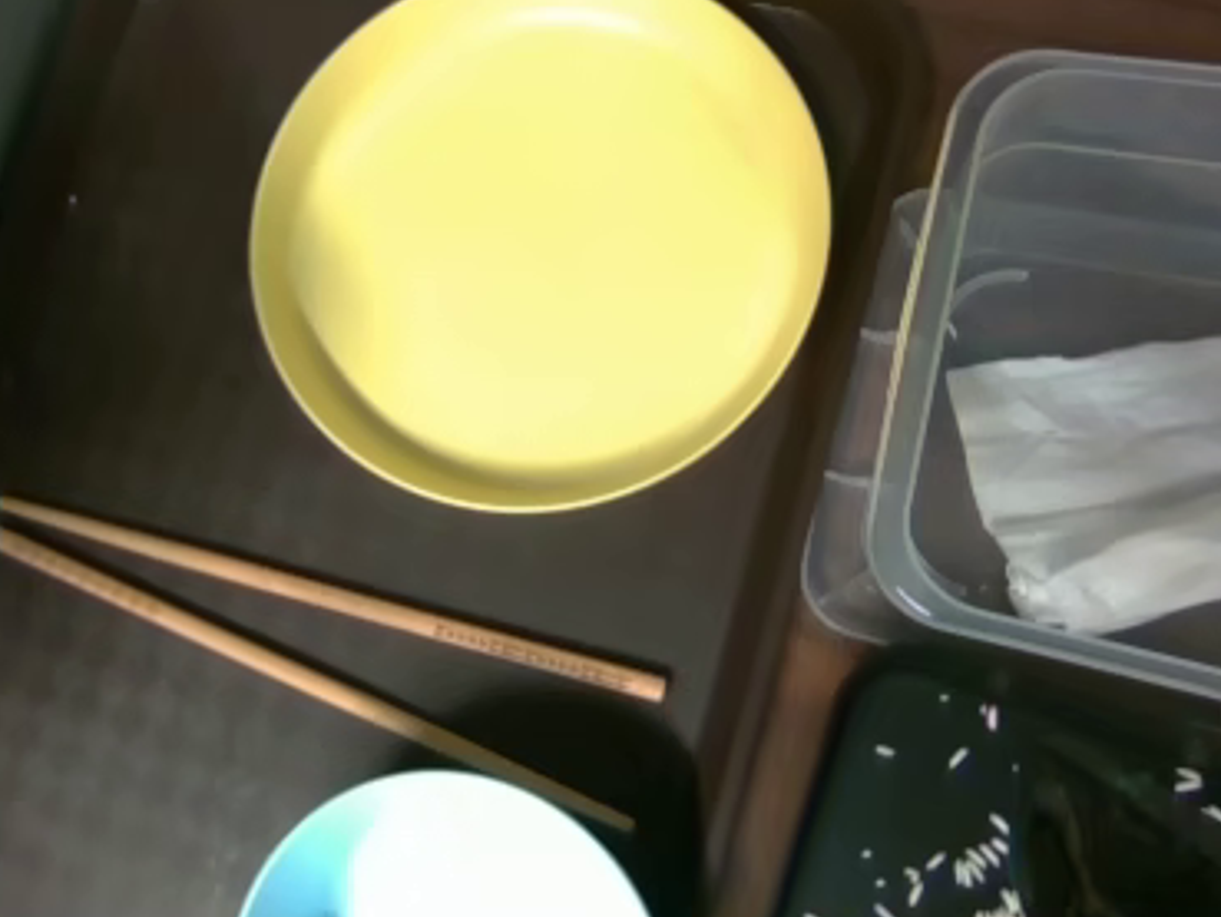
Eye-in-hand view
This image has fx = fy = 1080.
what move in the camera's directions, left/right, up/down and forward/back, gets the round yellow plate located at x=541, y=213 to where the wooden chopstick located at x=600, y=673 is?
(1) right 0.6 inches, then down 5.8 inches, then back 1.2 inches
(2) right 0.6 inches, then up 5.8 inches, then back 1.2 inches
Answer: (1)
Is the round yellow plate located at x=541, y=213 too wide to fit between gripper fingers that open to 5.3 inches?
(1) No
(2) Yes
Answer: (2)
